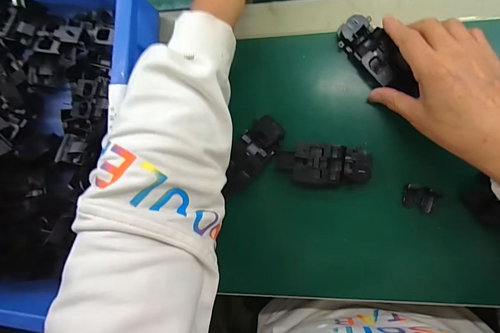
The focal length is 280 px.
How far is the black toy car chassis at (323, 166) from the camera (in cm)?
30.8
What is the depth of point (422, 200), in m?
0.287
